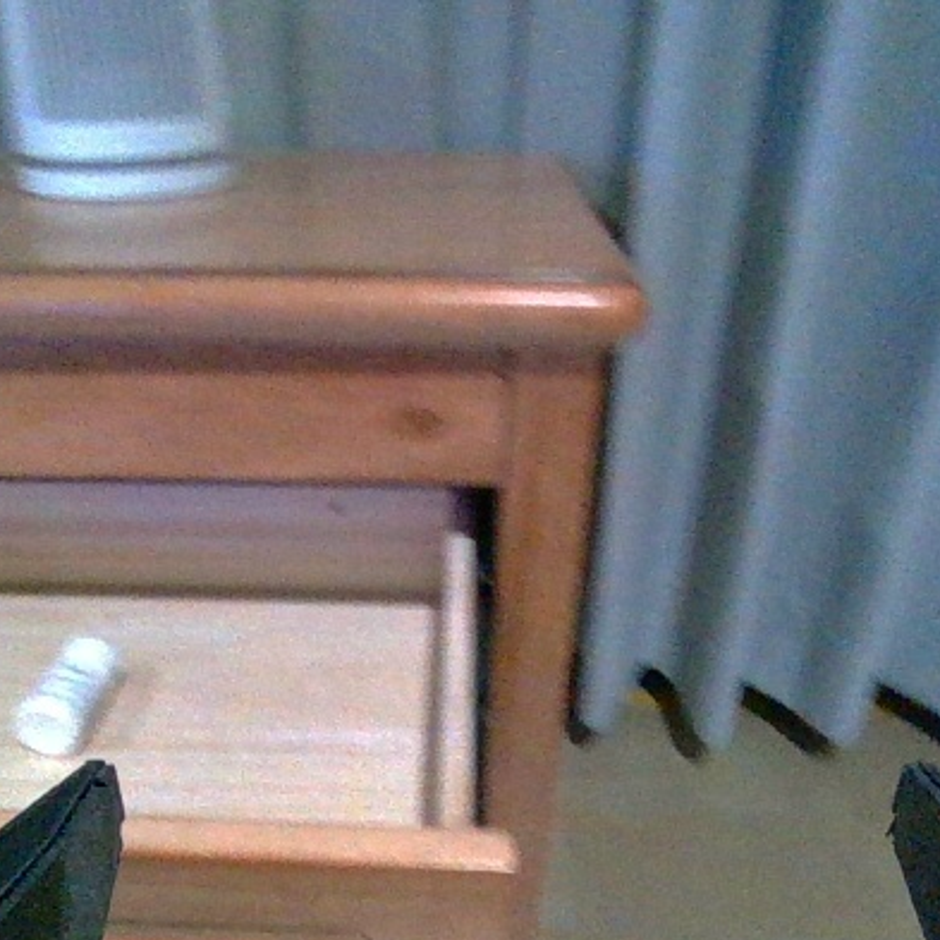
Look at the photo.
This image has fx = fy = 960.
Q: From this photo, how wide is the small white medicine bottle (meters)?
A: 0.035 m wide.
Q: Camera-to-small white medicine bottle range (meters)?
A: Close to 0.445 m.
